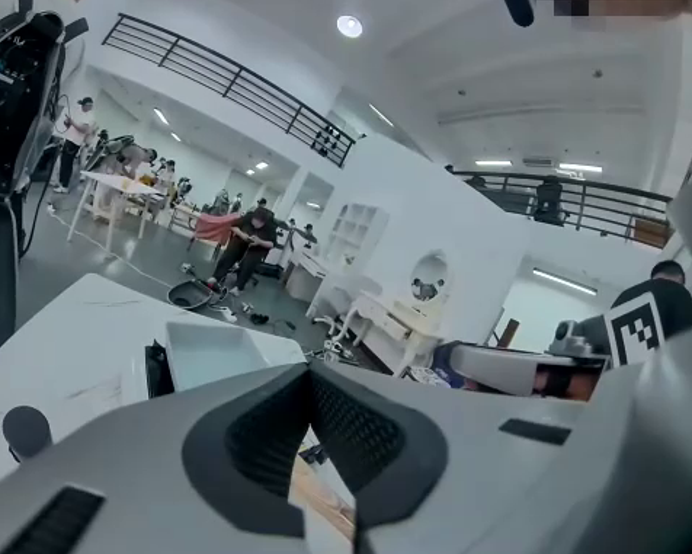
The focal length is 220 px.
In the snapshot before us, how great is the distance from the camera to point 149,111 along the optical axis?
2.573 metres

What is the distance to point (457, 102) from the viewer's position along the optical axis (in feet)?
12.650

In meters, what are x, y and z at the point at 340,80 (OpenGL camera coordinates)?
(0.034, 4.396, -3.824)

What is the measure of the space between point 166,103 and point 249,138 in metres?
1.810

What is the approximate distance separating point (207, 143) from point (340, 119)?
10.346ft

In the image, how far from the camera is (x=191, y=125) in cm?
307.0

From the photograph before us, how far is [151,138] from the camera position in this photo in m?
2.887

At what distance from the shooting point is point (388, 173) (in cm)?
327.9

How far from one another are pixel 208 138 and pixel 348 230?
3556 mm

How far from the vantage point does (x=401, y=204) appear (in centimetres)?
300.7

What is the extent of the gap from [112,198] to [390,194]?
3.604 metres

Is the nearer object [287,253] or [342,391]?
[342,391]

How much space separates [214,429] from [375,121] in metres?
6.233

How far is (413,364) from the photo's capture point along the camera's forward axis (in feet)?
6.956

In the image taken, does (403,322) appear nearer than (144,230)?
Yes

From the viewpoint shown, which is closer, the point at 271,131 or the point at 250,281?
the point at 250,281

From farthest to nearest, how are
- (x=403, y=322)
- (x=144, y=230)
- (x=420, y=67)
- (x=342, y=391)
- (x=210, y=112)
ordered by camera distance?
(x=420, y=67) > (x=210, y=112) > (x=144, y=230) > (x=403, y=322) > (x=342, y=391)

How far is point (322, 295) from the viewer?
300.5 cm

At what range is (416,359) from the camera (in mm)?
2118

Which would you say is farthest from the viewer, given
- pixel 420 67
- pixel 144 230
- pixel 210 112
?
pixel 420 67

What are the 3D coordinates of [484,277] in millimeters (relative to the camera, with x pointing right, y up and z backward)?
(1438, -28, -2149)

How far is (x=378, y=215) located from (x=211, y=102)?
12.078ft

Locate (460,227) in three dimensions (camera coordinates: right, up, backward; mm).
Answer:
(1337, 543, -2419)
